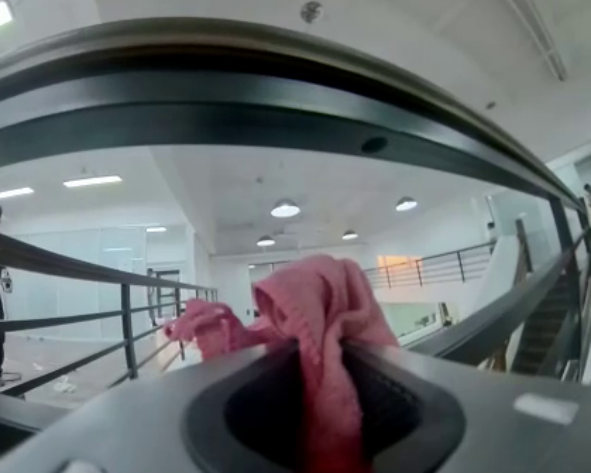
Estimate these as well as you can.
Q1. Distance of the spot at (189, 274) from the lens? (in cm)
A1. 388.0 cm.

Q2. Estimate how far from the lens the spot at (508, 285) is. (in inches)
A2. 92.1 in.

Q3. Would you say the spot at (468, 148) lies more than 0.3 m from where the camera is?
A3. No.

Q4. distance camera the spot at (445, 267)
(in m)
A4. 4.731 m.

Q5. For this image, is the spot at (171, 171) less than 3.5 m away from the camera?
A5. Yes.

